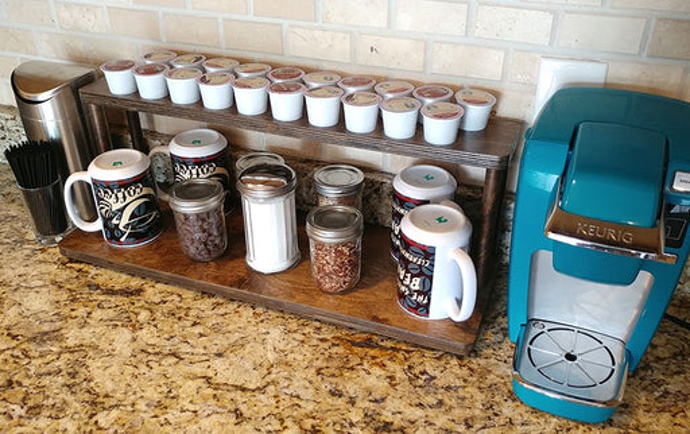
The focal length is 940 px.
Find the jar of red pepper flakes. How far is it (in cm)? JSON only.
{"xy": [334, 247], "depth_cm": 112.2}
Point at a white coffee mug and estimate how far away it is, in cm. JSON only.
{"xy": [437, 263], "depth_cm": 107.2}
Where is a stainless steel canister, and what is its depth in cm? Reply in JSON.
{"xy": [58, 116], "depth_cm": 129.4}
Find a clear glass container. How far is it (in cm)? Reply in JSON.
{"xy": [270, 217], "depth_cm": 115.8}
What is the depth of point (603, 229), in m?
0.904
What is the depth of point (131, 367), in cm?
108.0
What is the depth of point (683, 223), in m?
0.948
